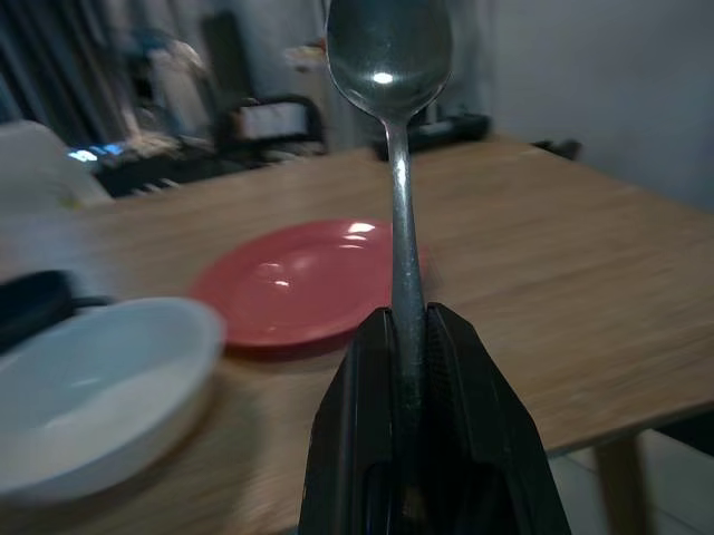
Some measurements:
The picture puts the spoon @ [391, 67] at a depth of 136mm.
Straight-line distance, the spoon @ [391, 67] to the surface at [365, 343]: 92mm.
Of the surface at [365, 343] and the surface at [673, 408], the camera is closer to the surface at [365, 343].
